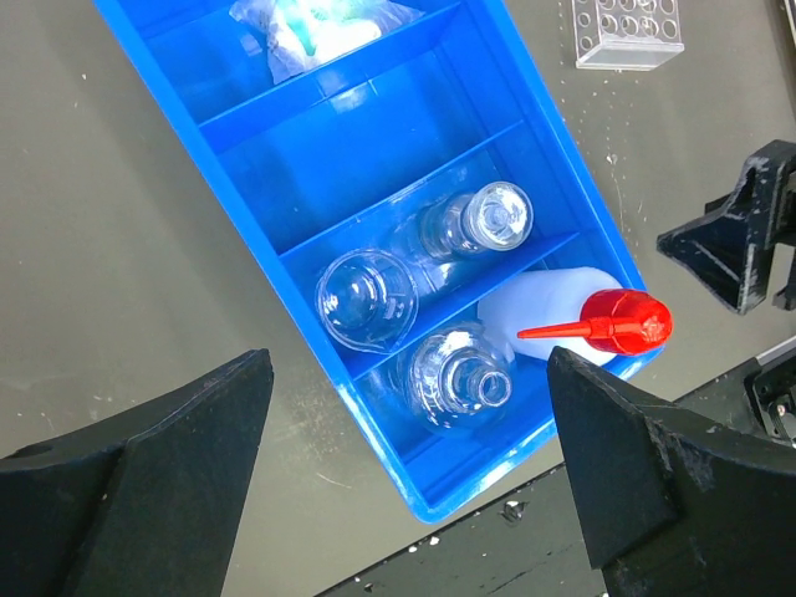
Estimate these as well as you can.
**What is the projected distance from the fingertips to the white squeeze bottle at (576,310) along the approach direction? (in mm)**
Approximately 82 mm.

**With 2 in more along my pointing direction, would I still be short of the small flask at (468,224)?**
Yep.

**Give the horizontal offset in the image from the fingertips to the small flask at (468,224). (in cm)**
Right: 3.4 cm.

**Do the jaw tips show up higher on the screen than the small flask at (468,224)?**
Nope.

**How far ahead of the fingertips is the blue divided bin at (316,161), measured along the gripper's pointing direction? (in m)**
Approximately 0.206 m.

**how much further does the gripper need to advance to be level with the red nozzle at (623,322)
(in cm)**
Approximately 5.9 cm.

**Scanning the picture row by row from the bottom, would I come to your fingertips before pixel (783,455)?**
Nope.

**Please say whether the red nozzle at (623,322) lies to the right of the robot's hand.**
Yep.

